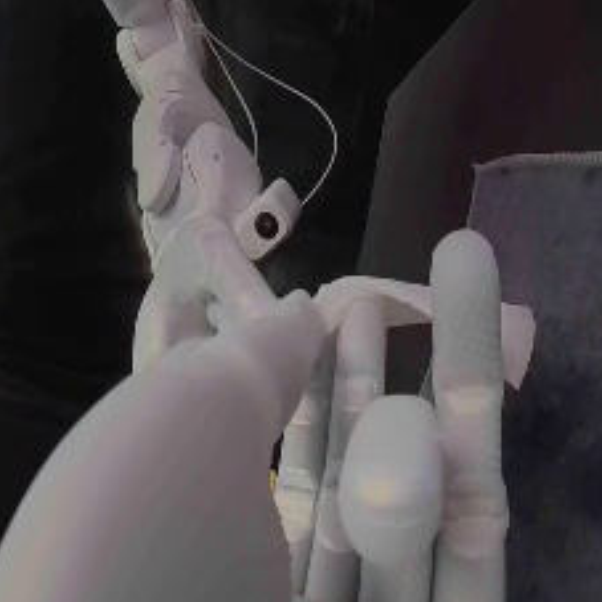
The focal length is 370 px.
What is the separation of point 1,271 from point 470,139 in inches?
58.19

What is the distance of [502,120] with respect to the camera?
0.24 m

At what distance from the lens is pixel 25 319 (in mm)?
1109

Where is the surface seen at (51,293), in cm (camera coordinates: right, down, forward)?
(-88.7, -6.9, 111.4)

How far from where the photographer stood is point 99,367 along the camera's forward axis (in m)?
1.17

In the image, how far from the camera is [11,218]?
41.83 inches

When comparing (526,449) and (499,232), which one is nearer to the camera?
(526,449)

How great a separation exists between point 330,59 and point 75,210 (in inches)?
36.02

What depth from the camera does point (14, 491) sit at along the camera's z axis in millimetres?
739

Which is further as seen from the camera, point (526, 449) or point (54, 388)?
point (54, 388)

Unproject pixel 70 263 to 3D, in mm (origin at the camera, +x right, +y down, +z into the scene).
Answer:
(-794, -145, 1113)

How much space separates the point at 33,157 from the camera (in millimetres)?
1053

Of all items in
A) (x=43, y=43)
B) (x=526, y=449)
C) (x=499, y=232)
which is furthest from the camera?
(x=43, y=43)

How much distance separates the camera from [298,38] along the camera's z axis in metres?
1.07

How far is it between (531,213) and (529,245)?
0.051 feet

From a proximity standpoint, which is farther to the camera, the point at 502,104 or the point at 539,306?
the point at 502,104

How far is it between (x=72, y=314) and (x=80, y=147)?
47.9 centimetres

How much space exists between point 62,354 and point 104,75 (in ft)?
2.69

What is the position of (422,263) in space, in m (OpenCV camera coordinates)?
(0.124, -0.034, 0.367)

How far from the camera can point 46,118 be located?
104.8 cm

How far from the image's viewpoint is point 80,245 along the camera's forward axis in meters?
1.11

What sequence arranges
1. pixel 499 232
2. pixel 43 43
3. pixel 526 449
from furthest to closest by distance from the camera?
pixel 43 43 > pixel 499 232 > pixel 526 449

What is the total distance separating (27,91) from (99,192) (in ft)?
1.49
